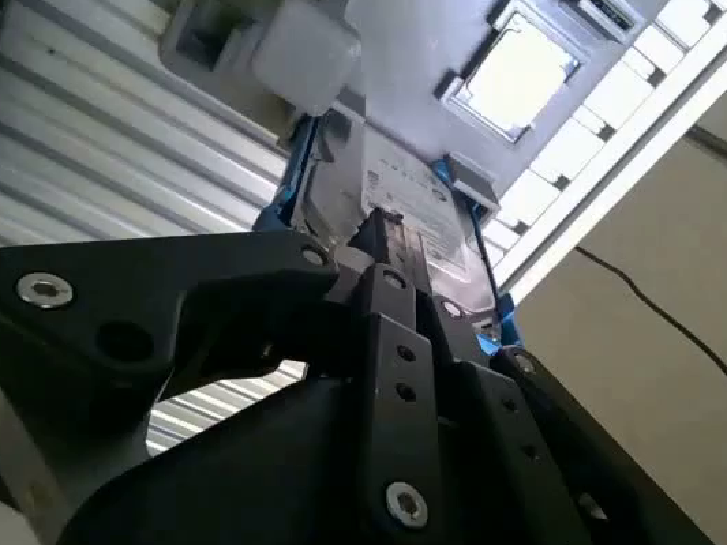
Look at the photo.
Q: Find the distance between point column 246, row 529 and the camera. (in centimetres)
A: 6.2 cm
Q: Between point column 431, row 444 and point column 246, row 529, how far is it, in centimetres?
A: 2.8 cm
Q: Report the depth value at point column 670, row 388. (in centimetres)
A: 155.1 cm
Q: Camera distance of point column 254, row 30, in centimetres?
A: 28.0 cm
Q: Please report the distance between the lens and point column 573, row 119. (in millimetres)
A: 318 mm
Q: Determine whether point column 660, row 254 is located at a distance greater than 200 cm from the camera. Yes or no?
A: no
